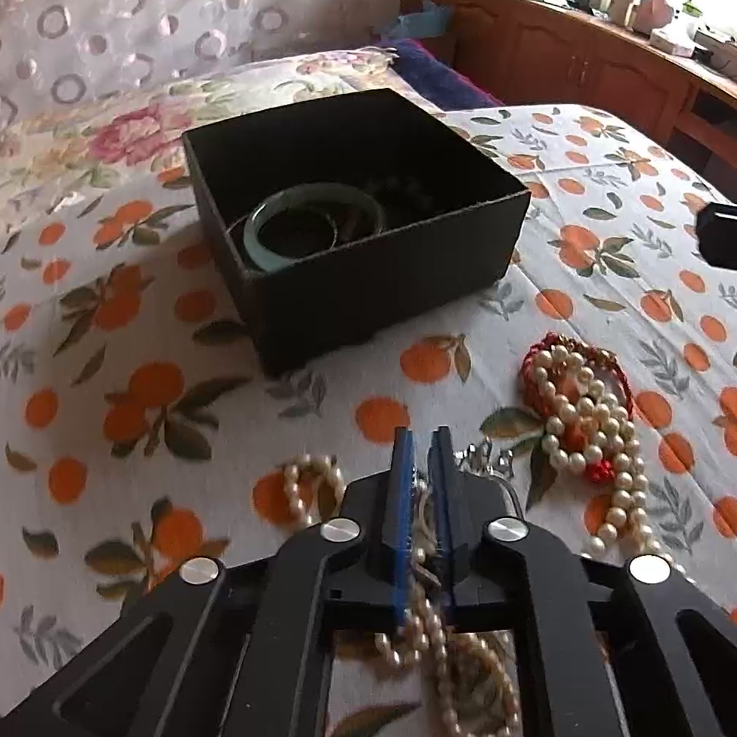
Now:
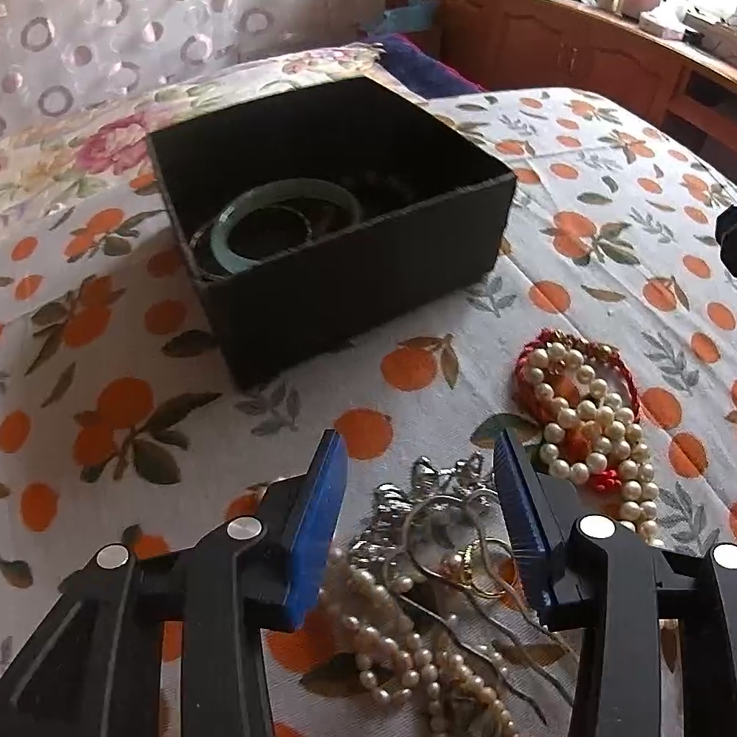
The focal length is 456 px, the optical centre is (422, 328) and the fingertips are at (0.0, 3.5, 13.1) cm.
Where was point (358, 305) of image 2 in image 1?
[382, 304]
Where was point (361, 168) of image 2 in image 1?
[384, 176]
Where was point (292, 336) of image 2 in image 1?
[321, 329]
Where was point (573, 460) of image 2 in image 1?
[571, 451]
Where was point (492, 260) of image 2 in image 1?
[503, 268]
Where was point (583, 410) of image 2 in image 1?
[582, 407]
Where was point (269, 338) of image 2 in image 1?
[300, 330]
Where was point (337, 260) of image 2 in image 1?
[364, 263]
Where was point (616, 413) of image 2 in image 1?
[611, 411]
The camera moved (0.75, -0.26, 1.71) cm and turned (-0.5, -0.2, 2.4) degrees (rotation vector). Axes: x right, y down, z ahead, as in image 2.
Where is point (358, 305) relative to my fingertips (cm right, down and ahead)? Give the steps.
In image 1: (382, 304)
Lens distortion: small
Corrected for the turn = (382, 304) rotated by (0.5, 0.2, -2.4) degrees = (383, 302)
Parallax in x = 383 - 358 = 25 px
Pixels from centre = 383 - 422 = -39 px
Depth = (focal length · move right - pixels from centre · move ahead) / parallax = (456 · 0.75 - (-39) · 1.71) / 25 = (342 - (-66.69)) / 25 = 408.69 / 25 = 16.3 cm
Right of the camera = (x - centre x) · depth / focal length = (358 - 422) · 16.3 / 456 = -2.3 cm
Down from the camera = (y - centre y) · depth / focal length = (305 - 328) · 16.3 / 456 = -0.8 cm
From the fingertips = (right, down, depth) - fingertips = (-2.3, -0.8, 16.3) - (0.0, 3.5, 13.1) = (-2.3, -4.3, 3.2) cm
If I closed now, would that point be between the fingertips? no
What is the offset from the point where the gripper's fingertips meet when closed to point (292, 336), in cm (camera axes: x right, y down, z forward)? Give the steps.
In image 1: (321, 329)
Lens distortion: small
Corrected for the turn = (321, 329) rotated by (0.5, 0.2, -2.4) degrees = (323, 329)
Parallax in x = 323 - 292 = 31 px
Pixels from centre = 323 - 422 = -99 px
Depth = (focal length · move right - pixels from centre · move ahead) / parallax = (456 · 0.75 - (-99) · 1.71) / 31 = (342 - (-169.29)) / 31 = 511.29 / 31 = 16.5 cm
Right of the camera ≈ -4.9 cm
Down from the camera ≈ 0.3 cm
From the fingertips = (right, down, depth) - fingertips = (-4.9, 0.3, 16.5) - (0.0, 3.5, 13.1) = (-4.9, -3.2, 3.4) cm
If I closed now, would that point be between the fingertips? no
